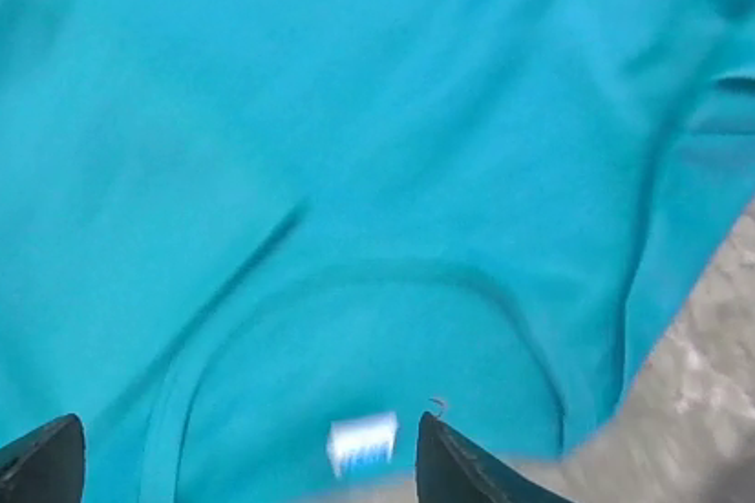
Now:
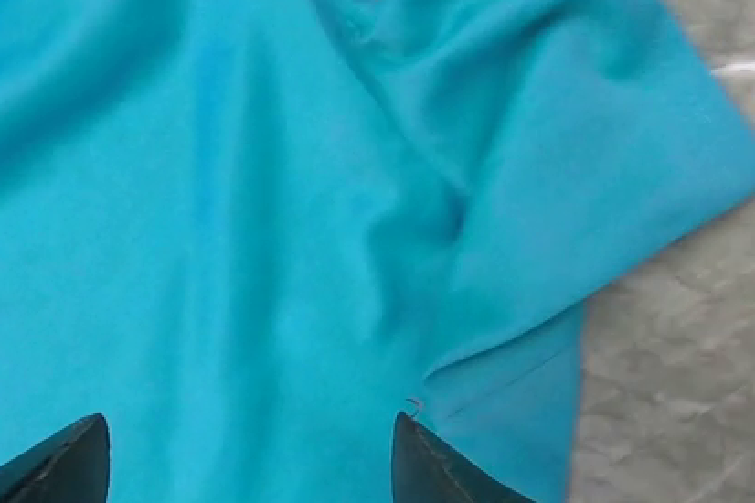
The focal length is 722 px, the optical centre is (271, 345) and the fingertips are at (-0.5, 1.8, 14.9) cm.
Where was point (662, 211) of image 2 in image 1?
out of view
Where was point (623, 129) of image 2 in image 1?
out of view
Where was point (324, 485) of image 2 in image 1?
[520, 170]
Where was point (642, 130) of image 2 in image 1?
out of view
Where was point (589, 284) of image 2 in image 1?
out of view
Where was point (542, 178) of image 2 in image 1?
out of view
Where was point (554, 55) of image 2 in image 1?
out of view
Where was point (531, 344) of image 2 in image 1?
out of view
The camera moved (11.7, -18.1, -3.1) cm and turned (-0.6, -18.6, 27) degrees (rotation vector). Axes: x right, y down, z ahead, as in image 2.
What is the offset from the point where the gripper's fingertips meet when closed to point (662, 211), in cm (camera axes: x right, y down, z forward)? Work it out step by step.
Match in image 1: out of view, so can't triangulate
Estimated depth ~ 21.3 cm
Right of the camera ~ 11.7 cm
Down from the camera ~ -4.0 cm
Offset = (right, down, depth) - fingertips = (11.7, -4.0, 21.3) - (-0.5, 1.8, 14.9) = (12.2, -5.8, 6.4) cm
If I closed now, would that point be between the fingertips? no
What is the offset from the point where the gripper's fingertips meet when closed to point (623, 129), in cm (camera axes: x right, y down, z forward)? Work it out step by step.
Match in image 1: out of view, so can't triangulate
Estimated depth ~ 21.6 cm
Right of the camera = (x - centre x) * depth / focal length = (623 - 271) * 21.6 / 722 = 10.5 cm
Down from the camera = (y - centre y) * depth / focal length = (129 - 345) * 21.6 / 722 = -6.5 cm
Offset = (right, down, depth) - fingertips = (10.5, -6.5, 21.6) - (-0.5, 1.8, 14.9) = (11.0, -8.3, 6.7) cm
If I closed now, would that point be between the fingertips? no
